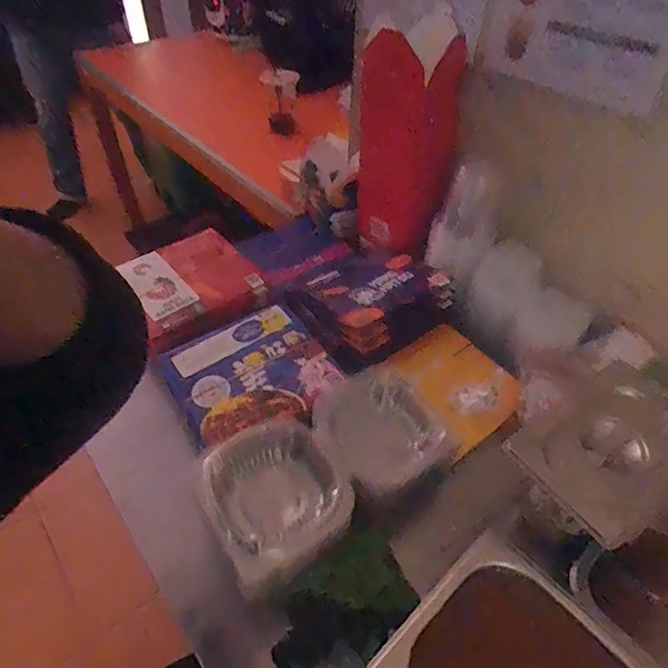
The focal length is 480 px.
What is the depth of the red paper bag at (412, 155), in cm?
67.9
